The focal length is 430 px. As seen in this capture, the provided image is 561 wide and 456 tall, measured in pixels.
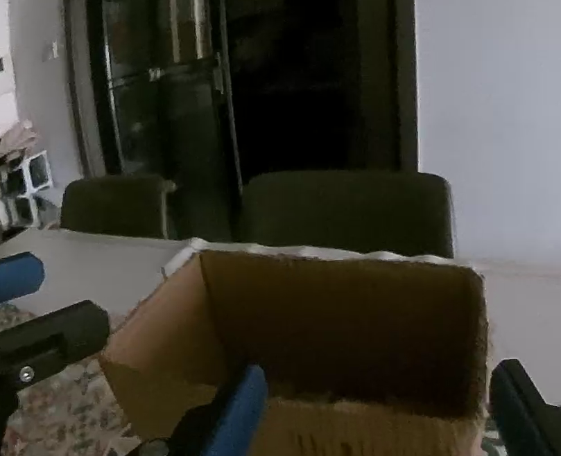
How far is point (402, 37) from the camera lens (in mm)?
1182

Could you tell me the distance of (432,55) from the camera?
45.99 inches

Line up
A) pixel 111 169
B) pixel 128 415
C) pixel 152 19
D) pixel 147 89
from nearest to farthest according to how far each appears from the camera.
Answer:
pixel 128 415
pixel 152 19
pixel 147 89
pixel 111 169

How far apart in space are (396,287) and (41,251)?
0.869 meters

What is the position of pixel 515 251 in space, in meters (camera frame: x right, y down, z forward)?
(0.795, 0.075, 1.299)

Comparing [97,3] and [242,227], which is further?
[97,3]

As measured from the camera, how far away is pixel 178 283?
0.340 meters

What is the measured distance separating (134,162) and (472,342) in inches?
76.97

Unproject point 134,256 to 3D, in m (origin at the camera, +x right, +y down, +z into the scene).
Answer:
(-0.282, 0.050, 0.783)

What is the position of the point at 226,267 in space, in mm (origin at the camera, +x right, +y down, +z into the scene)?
(-46, 33, 360)

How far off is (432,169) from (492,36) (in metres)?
0.476

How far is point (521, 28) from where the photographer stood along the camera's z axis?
102.4cm

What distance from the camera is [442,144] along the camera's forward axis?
126.5cm

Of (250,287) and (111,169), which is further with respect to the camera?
(111,169)

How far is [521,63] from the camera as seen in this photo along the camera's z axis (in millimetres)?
1066

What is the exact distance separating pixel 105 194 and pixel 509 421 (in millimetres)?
979

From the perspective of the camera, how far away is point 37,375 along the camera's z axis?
0.358 feet

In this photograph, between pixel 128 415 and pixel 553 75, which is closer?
pixel 128 415

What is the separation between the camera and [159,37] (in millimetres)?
1668

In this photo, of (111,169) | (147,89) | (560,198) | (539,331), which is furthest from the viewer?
(111,169)

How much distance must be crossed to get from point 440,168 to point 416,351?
109.6 cm

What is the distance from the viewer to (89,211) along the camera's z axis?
959 mm

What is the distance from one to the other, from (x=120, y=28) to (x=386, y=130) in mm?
1300
